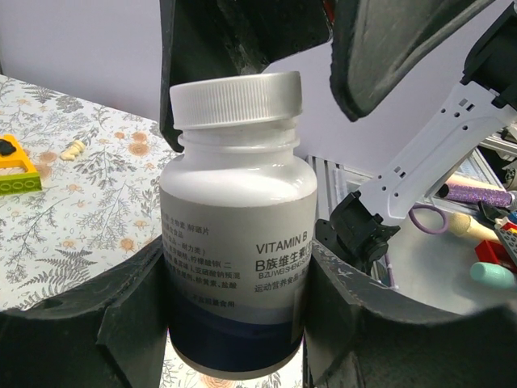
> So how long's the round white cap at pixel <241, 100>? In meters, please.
0.036 meters
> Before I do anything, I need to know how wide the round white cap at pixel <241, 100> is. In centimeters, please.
1.2 centimeters
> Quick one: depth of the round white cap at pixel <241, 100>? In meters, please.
0.086 meters
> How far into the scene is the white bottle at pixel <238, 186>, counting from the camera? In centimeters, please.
9.2 centimeters
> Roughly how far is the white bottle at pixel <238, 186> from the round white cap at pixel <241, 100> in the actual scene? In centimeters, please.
2.2 centimeters
